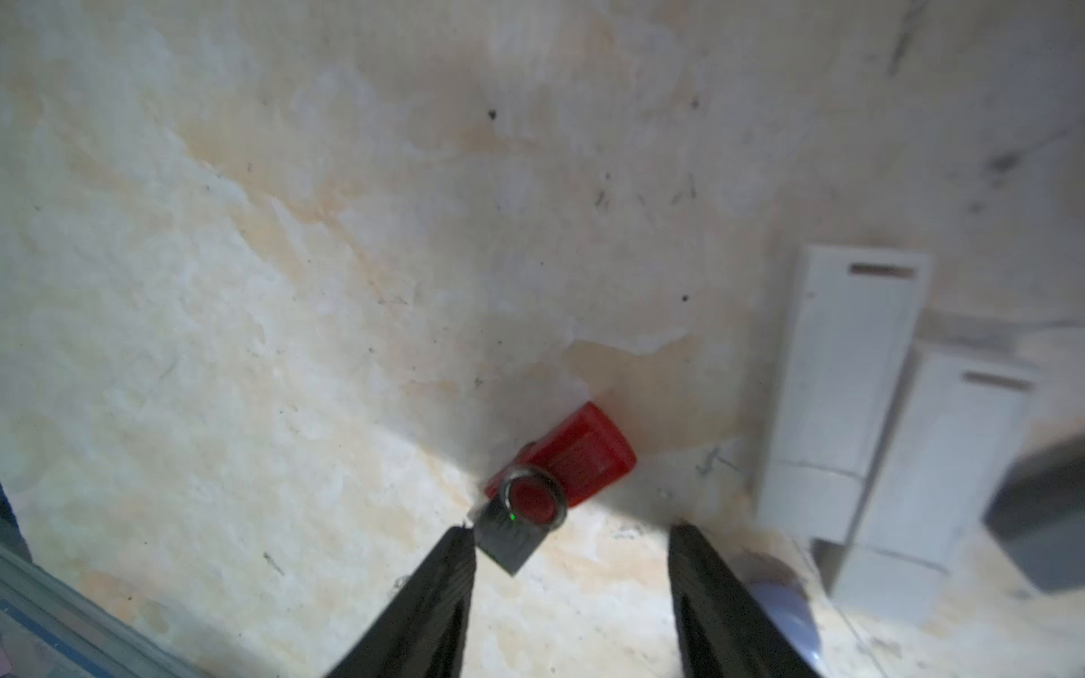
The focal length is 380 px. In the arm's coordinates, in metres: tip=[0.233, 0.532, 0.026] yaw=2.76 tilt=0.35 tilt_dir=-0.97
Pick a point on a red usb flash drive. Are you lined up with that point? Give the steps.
Red usb flash drive: at (566, 464)
Spot straight below the gripper: (567, 522)
Error right in the image ~ 0.001 m
Error up in the image ~ 0.020 m
Image right, in the arm's axes = (cos(yaw), sin(yaw)) = (cos(2.76), sin(2.76)) = (-0.928, 0.372)
Image up, in the arm's axes = (-sin(yaw), cos(yaw)) = (-0.372, -0.928)
Move = error right * image right + error up * image up = 0.001 * (-0.928, 0.372) + 0.020 * (-0.372, -0.928) = (-0.008, -0.018) m
Target = tip + move = (0.233, 0.532) + (-0.008, -0.018) = (0.225, 0.514) m
Distance to move = sqrt((-0.008)**2 + (-0.018)**2) = 0.01970 m
Lined up (within 0.02 m)? 0.01970 < 0.02, so yes
